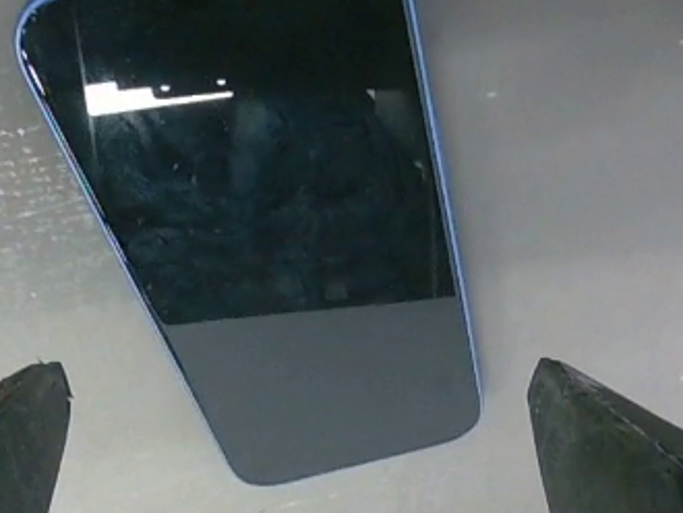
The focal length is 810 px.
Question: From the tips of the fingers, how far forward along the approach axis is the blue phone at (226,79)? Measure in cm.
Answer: 4.4

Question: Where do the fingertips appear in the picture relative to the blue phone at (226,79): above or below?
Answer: below

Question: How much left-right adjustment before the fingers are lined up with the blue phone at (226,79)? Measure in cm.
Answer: left 1.3

